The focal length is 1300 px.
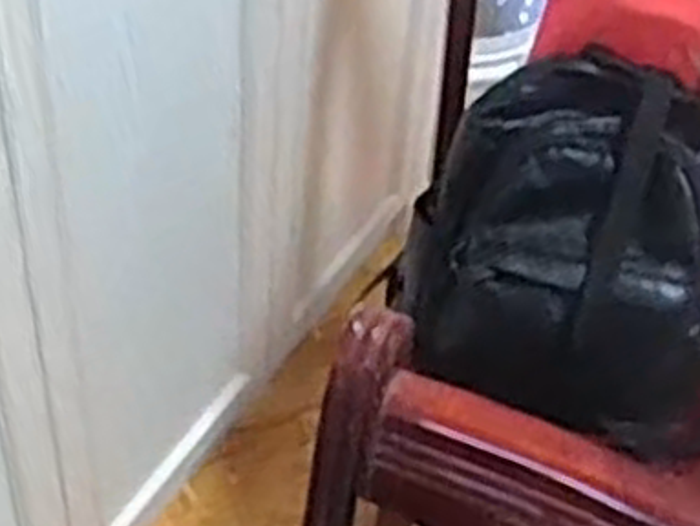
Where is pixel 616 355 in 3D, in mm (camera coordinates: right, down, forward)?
(229, 80, 1131)

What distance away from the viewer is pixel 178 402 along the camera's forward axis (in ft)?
4.583

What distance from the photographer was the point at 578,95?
1124 mm

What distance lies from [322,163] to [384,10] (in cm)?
19.0

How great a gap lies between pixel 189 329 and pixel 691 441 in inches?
20.35

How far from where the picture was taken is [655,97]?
3.653 ft

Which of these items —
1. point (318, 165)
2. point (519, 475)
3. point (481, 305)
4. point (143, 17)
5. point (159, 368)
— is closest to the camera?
point (519, 475)

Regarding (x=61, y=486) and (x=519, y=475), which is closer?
(x=519, y=475)

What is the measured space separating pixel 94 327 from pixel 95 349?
28 mm

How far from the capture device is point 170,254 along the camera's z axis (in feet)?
4.110

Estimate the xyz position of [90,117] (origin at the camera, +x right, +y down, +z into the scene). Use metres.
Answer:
(-0.208, -0.116, 1.037)

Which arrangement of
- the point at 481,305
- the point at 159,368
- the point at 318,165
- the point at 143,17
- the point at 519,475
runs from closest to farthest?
the point at 519,475, the point at 143,17, the point at 481,305, the point at 159,368, the point at 318,165

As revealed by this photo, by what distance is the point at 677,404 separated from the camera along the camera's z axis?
114.4 cm

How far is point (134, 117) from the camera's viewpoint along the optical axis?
1.097m

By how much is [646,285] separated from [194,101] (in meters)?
0.429

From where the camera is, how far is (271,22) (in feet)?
4.100

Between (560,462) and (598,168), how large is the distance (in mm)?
577

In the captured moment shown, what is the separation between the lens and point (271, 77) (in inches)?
51.01

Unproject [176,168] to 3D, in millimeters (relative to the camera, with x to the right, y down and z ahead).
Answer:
(-160, -87, 1193)

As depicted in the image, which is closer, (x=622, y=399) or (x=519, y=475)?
(x=519, y=475)

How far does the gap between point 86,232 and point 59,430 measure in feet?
0.679

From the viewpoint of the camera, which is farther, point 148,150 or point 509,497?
point 148,150

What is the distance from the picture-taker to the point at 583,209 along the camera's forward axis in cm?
112.8
